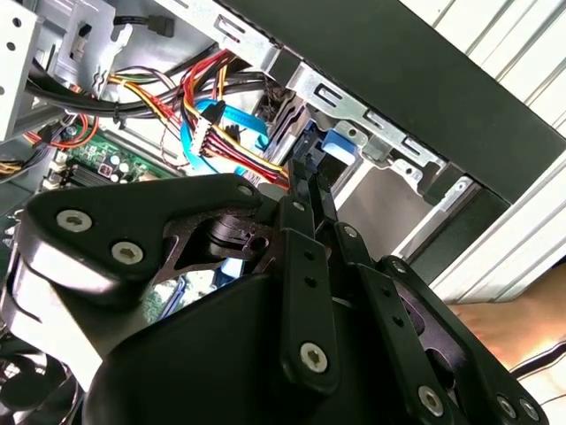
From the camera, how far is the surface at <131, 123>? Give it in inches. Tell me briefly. Roughly 12.2 in from the viewpoint.
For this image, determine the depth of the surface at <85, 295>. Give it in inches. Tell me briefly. Roughly 2.7 in.
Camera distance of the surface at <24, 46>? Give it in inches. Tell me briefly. 5.5 in.
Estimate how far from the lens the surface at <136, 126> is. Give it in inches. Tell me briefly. 12.2 in.
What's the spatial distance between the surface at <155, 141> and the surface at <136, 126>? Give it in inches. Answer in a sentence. It's about 0.8 in.
